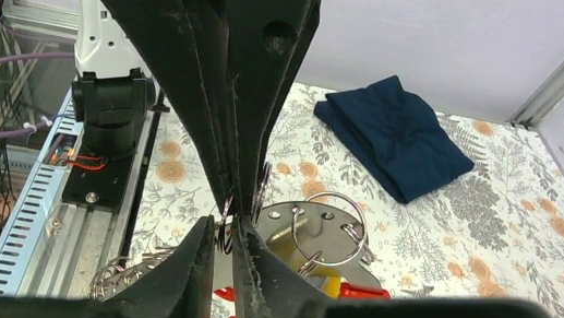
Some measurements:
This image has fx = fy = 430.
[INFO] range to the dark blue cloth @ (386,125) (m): 0.677
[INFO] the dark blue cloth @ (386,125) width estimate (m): 0.205
